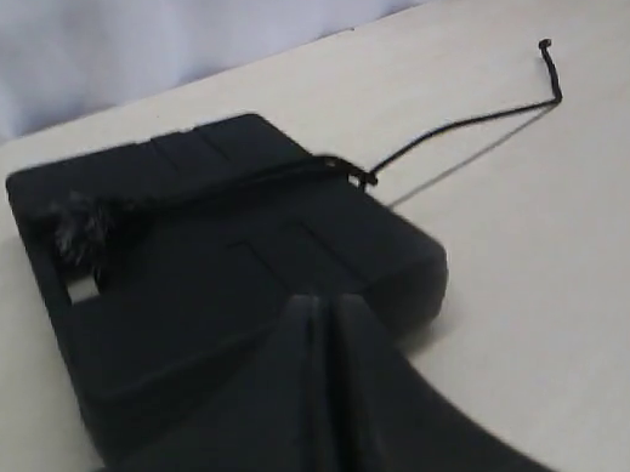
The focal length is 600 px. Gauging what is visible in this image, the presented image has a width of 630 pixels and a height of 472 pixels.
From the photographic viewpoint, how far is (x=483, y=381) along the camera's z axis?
347mm

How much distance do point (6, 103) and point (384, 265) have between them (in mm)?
485

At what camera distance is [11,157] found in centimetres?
61.2

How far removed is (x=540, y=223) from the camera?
46.6cm

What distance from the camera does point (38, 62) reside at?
0.62m

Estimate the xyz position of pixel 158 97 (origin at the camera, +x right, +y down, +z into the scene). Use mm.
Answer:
(-187, -165, 714)

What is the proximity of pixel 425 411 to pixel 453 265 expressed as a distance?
36.7 centimetres

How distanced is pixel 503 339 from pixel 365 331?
297 mm

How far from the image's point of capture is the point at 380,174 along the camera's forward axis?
543 mm

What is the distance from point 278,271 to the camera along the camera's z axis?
0.33m

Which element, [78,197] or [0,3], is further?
[0,3]

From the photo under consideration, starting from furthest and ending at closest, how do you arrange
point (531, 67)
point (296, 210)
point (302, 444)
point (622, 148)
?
point (531, 67)
point (622, 148)
point (296, 210)
point (302, 444)

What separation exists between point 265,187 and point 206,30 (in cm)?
41.8

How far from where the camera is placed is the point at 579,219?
0.47 meters

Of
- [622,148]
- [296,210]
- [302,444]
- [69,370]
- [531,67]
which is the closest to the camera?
[302,444]

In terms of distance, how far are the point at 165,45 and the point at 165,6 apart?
0.04 meters

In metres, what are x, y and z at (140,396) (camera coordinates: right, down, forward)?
(-0.078, 0.072, 0.276)

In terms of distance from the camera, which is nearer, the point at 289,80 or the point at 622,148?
the point at 622,148

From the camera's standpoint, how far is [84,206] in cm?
33.5

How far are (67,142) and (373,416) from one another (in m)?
0.63

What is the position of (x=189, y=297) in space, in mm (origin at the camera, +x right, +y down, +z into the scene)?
(-66, 33, 322)

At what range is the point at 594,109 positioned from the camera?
621 millimetres

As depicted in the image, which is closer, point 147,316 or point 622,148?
point 147,316
